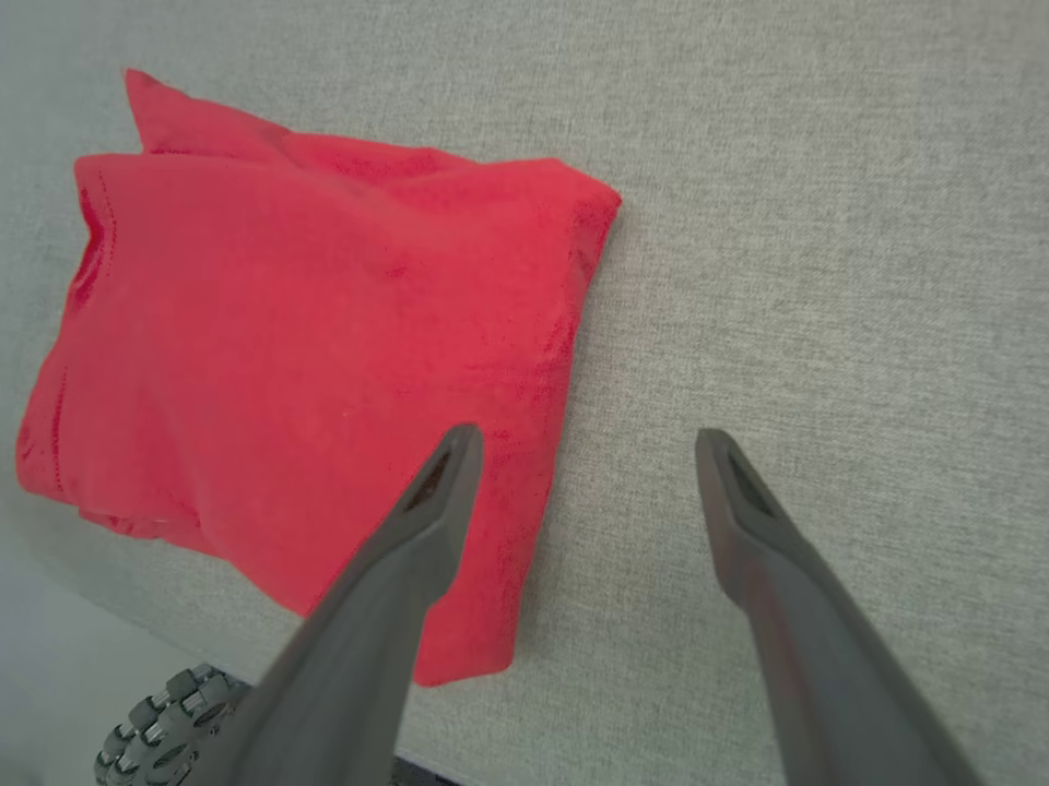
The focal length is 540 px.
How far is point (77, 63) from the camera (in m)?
0.312
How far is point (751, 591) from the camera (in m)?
0.079
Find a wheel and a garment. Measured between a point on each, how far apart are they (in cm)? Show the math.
Wheel: pixel (163, 714), depth ~ 44.3 cm
Garment: pixel (306, 338), depth ~ 17.2 cm
Difference across the image ~ 39.5 cm
Depth difference = 44.3 - 17.2 = 27.1 cm
Total distance = sqrt(difference across the image**2 + depth difference**2) = sqrt(39.5**2 + 27.1**2) = 47.9 cm
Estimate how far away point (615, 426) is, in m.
0.168
